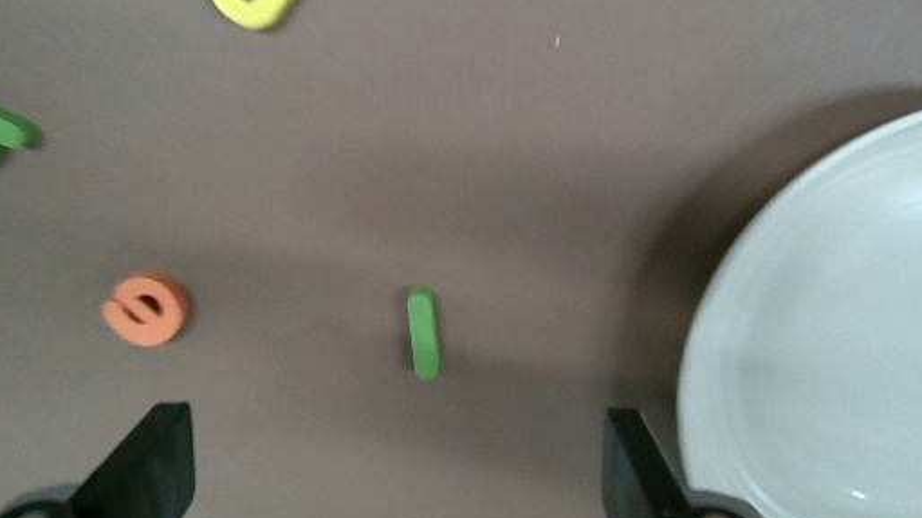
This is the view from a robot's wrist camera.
[request] What's the forward offset of the beige plate at (881, 329) from the fingertips along the tool axis?
[reply] 3.2 inches
[request] Would the gripper have to move left or right to meet the beige plate at (881, 329)?
[reply] right
